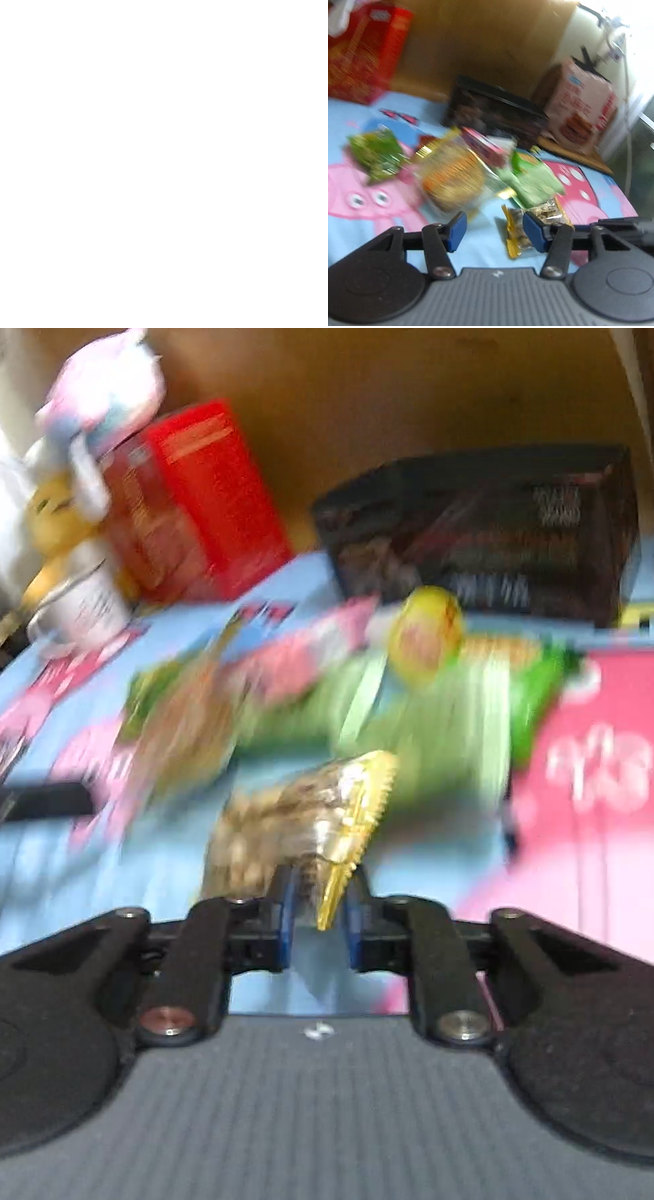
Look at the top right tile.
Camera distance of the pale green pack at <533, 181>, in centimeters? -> 26.5 cm
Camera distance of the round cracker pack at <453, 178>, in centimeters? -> 19.0 cm
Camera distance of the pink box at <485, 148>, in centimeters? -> 25.2 cm
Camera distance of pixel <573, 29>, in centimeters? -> 37.6 cm
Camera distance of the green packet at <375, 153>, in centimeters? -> 19.9 cm
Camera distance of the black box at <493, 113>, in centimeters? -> 33.4 cm
